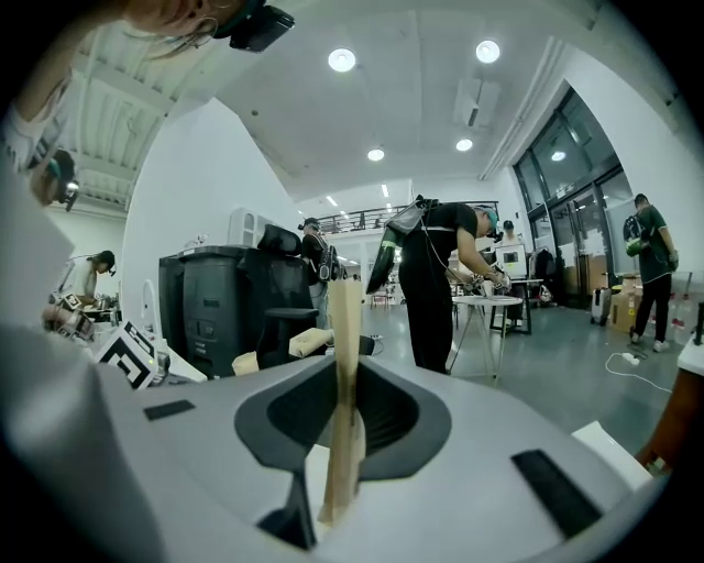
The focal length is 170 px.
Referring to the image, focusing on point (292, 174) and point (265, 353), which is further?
point (292, 174)

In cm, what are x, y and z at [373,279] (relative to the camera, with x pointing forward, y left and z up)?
(98.7, -12.6, -2.0)

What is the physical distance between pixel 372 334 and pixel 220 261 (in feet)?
7.826

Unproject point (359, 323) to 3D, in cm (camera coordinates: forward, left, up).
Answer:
(10.1, -0.4, -2.9)

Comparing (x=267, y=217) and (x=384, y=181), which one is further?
(x=384, y=181)

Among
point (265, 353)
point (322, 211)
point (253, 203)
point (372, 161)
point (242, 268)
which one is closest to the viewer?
point (265, 353)

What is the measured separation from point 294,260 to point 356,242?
18.093 ft

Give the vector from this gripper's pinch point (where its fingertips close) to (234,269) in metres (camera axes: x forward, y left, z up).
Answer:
(0.763, 0.693, 0.092)

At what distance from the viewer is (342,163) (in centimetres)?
563.9

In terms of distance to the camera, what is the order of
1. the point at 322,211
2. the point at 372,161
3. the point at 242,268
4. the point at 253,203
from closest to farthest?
the point at 242,268
the point at 253,203
the point at 372,161
the point at 322,211

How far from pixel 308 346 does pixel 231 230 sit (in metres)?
2.428

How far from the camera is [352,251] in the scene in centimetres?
649.6

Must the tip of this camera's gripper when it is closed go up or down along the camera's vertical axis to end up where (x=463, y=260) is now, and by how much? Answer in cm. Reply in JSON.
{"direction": "up", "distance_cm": 14.2}

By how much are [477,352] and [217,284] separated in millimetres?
2462

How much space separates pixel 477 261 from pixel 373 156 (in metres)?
5.975

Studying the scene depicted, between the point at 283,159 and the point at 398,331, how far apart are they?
22.675 ft

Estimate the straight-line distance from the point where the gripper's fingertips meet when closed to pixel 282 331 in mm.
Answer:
599

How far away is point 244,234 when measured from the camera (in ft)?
7.095

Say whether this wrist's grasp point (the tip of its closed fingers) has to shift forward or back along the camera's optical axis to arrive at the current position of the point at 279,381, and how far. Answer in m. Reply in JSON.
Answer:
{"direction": "back", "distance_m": 0.043}

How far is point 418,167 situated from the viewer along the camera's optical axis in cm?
557.9

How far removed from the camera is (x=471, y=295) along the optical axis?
43.76 inches

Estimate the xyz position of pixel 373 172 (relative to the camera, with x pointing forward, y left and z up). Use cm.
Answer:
(597.0, -84.1, 417.5)

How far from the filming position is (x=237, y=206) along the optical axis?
229.8 centimetres

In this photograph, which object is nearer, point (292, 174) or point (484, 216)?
point (484, 216)

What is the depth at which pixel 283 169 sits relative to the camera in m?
5.764

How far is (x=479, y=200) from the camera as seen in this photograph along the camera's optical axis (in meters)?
5.080

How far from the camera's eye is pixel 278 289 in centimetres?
102.1
